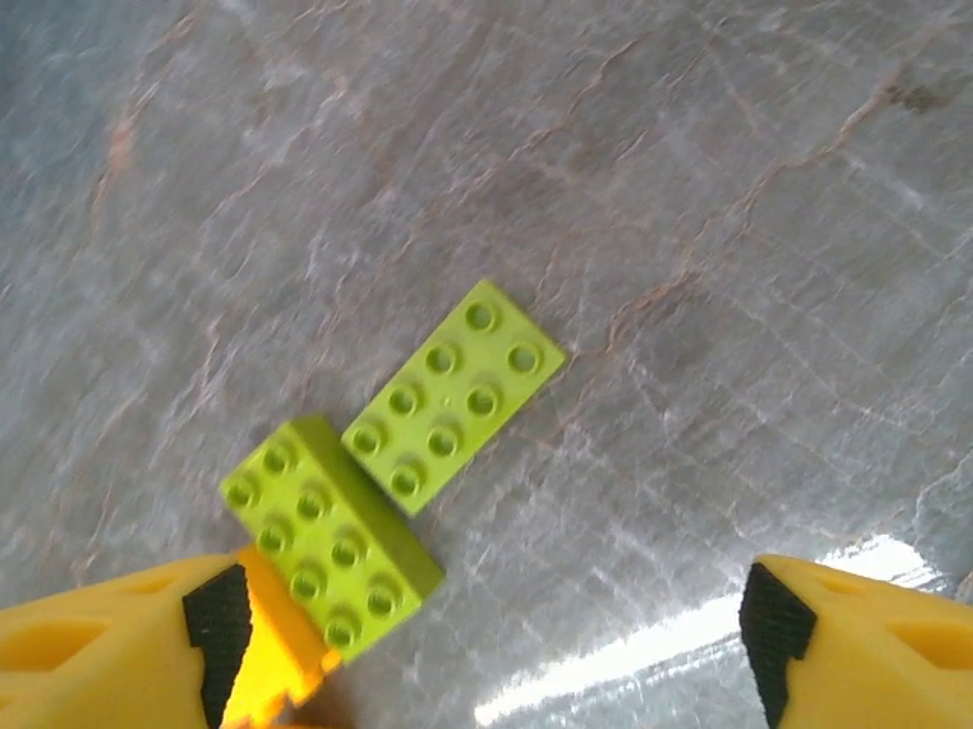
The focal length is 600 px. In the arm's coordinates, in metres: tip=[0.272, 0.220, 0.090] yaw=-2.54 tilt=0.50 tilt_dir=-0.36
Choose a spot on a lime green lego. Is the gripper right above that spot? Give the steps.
Lime green lego: pixel (481, 365)
Spot straight below the gripper: (574, 472)
Gap right in the picture ≈ -0.024 m
Gap up in the picture ≈ 0.031 m
Picture right, in the arm's axes = (cos(yaw), sin(yaw)) = (cos(-2.54), sin(-2.54)) = (-0.824, -0.566)
Picture up, in the arm's axes = (-sin(yaw), cos(yaw)) = (0.566, -0.824)
Move = gap right · picture right + gap up · picture up = -0.024 · (-0.824, -0.566) + 0.031 · (0.566, -0.824) = (0.037, -0.012) m
New position = tip + move = (0.272, 0.220) + (0.037, -0.012) = (0.309, 0.208) m
Distance to move = √(0.037² + (-0.012)²) = 0.039 m
Lined up (within 0.02 m)? 0.039 ≥ 0.02, so no
